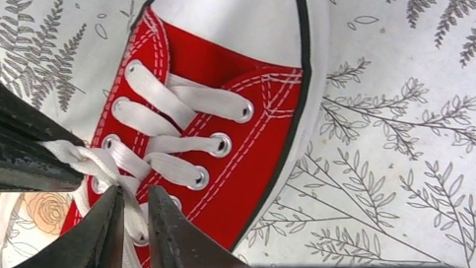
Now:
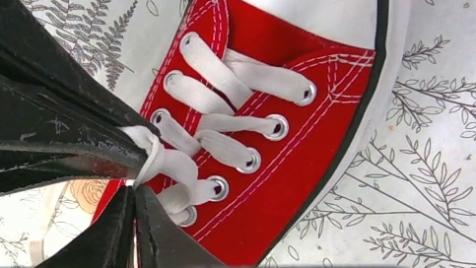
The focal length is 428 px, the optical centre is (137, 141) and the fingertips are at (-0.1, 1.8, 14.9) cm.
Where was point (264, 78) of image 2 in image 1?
[205, 100]
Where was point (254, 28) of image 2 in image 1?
[192, 53]
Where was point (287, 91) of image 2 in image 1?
[227, 110]
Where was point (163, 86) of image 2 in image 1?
[111, 112]
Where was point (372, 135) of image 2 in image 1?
[307, 146]
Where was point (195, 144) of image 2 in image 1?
[145, 166]
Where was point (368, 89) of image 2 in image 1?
[299, 103]
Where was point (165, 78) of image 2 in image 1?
[113, 104]
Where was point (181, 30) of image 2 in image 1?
[126, 57]
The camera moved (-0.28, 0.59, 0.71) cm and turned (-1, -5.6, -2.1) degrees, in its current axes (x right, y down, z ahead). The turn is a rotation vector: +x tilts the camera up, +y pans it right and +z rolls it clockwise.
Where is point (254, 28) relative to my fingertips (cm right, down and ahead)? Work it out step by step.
Same point in image 1: (192, 53)
Lens distortion: small, but the point shifts too little to triangulate reliably
Depth ≈ 16.0 cm
Right of the camera = (x - centre x) × depth / focal length = (254 - 137) × 16.0 / 428 = 4.4 cm
Down from the camera = (y - centre y) × depth / focal length = (28 - 141) × 16.0 / 428 = -4.2 cm
From the fingertips = (right, down, depth) - fingertips = (4.4, -4.2, 16.0) - (-0.1, 1.8, 14.9) = (4.5, -6.0, 1.1) cm
Would closing now pinch that exact spot? no
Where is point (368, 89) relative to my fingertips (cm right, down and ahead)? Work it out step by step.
Same point in image 1: (299, 103)
Lens distortion: small
With the camera's turn undone = (299, 103) rotated by (1, 5.6, 2.1) degrees = (351, 101)
Parallax in x = 351 - 368 = -17 px
Pixels from centre = 351 - 137 = 214 px
Depth = (focal length × move right - pixels from centre × move ahead) / parallax = (428 × (-0.28) - 214 × 0.71) / (-17) = (-119.84 - 151.94) / (-17) = -271.78 / (-17) = 16.0 cm
Right of the camera = (x - centre x) × depth / focal length = (368 - 137) × 16.0 / 428 = 8.6 cm
Down from the camera = (y - centre y) × depth / focal length = (89 - 141) × 16.0 / 428 = -1.9 cm
From the fingertips = (right, down, depth) - fingertips = (8.6, -1.9, 16.0) - (-0.1, 1.8, 14.9) = (8.7, -3.7, 1.1) cm
Would closing now pinch that exact spot? no
